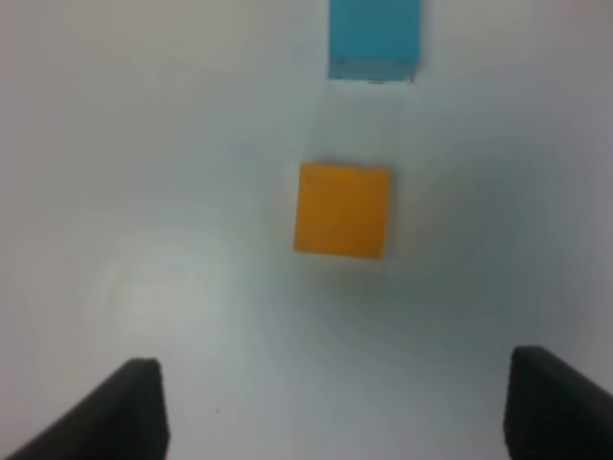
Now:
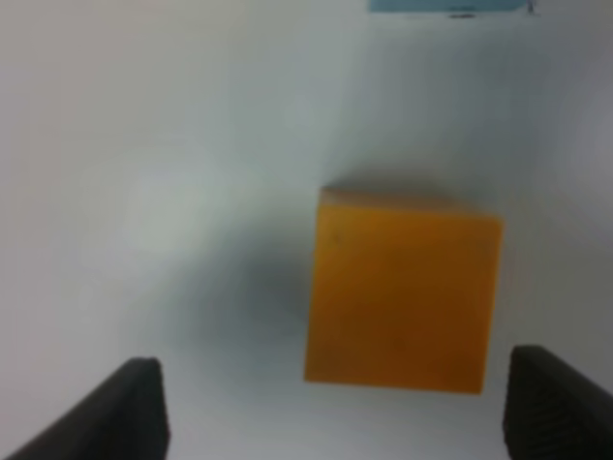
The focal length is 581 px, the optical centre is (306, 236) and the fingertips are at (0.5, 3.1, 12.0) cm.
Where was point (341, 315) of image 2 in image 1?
[312, 217]
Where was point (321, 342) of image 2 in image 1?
[302, 230]
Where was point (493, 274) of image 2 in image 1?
[387, 197]
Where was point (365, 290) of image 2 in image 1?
[324, 204]
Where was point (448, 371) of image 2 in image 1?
[364, 246]
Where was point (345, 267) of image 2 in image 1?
[314, 193]
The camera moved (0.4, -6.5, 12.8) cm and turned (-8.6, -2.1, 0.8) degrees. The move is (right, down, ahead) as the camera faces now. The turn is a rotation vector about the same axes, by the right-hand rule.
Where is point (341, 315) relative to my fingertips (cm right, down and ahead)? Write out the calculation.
Match in image 1: (312, 217)
Lens distortion: small
Corrected for the turn = (312, 217) rotated by (8.6, 2.1, -0.8) degrees = (333, 128)
Disparity in y = 128 - 315 = -187 px
Pixels from centre = 128 - 236 = -108 px
Depth = (focal length · move down - pixels from centre · move ahead) / disparity = (581 · (-6.5) - (-108) · 12.8) / (-187) = (-3776.5 - (-1382.4)) / (-187) = -2394.1 / (-187) = 12.8 cm
Right of the camera = (x - centre x) · depth / focal length = (341 - 306) · 12.8 / 581 = 0.8 cm
Down from the camera = (y - centre y) · depth / focal length = (315 - 236) · 12.8 / 581 = 1.7 cm
From the fingertips = (right, down, depth) - fingertips = (0.8, 1.7, 12.8) - (0.5, 3.1, 12.0) = (0.3, -1.4, 0.8) cm
If I closed now, would that point be between the fingertips? maybe
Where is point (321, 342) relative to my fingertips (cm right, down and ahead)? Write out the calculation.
Match in image 1: (302, 230)
Lens distortion: small
Corrected for the turn = (302, 230) rotated by (8.6, 2.1, -0.8) degrees = (323, 142)
Disparity in y = 142 - 342 = -200 px
Pixels from centre = 142 - 236 = -94 px
Depth = (focal length · move down - pixels from centre · move ahead) / disparity = (581 · (-6.5) - (-94) · 12.8) / (-200) = (-3776.5 - (-1203.2)) / (-200) = -2573.3 / (-200) = 12.9 cm
Right of the camera = (x - centre x) · depth / focal length = (321 - 306) · 12.9 / 581 = 0.3 cm
Down from the camera = (y - centre y) · depth / focal length = (342 - 236) · 12.9 / 581 = 2.4 cm
From the fingertips = (right, down, depth) - fingertips = (0.3, 2.4, 12.9) - (0.5, 3.1, 12.0) = (-0.2, -0.7, 0.9) cm
If I closed now, would that point be between the fingertips? maybe
